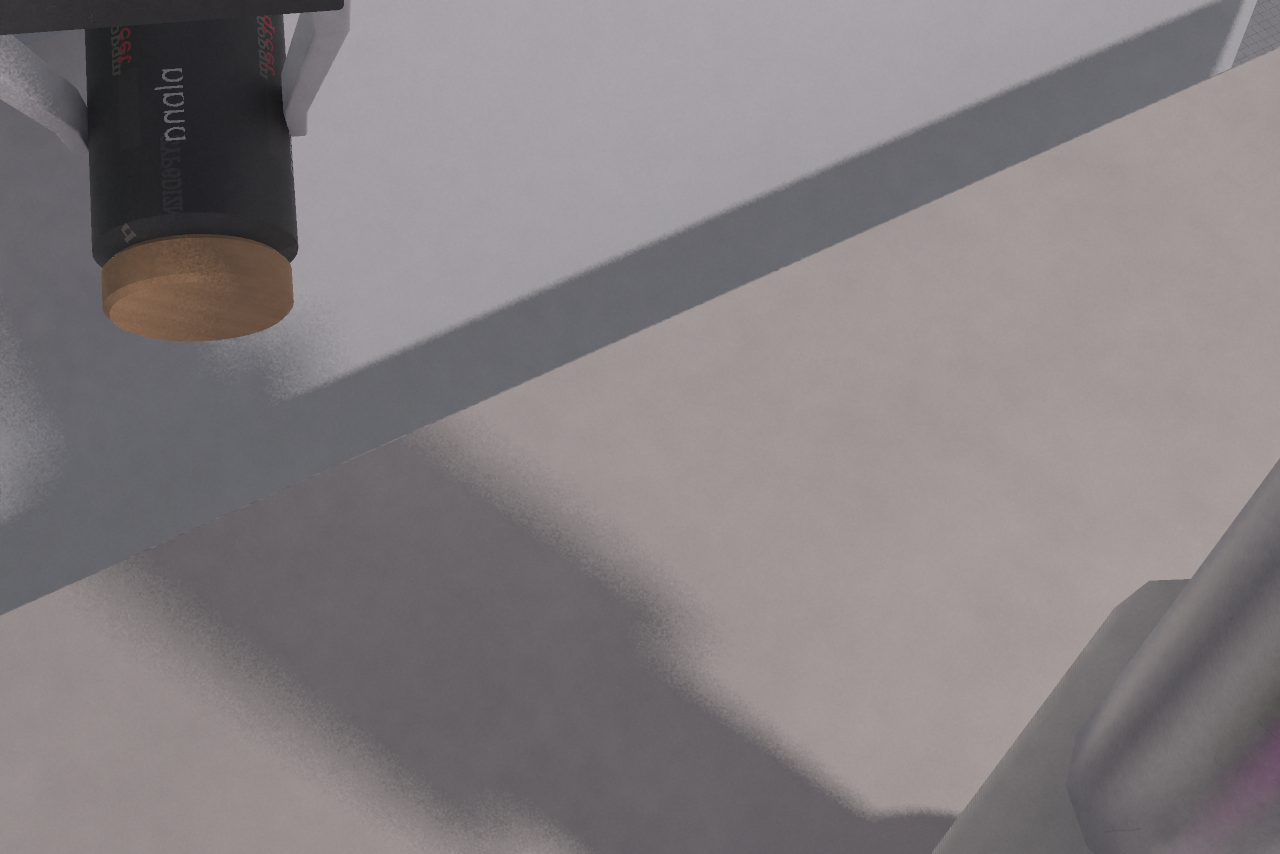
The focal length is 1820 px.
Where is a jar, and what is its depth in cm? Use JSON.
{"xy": [191, 177], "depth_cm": 53.6}
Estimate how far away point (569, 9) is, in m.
0.761
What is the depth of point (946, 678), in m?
0.725
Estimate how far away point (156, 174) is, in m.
0.536
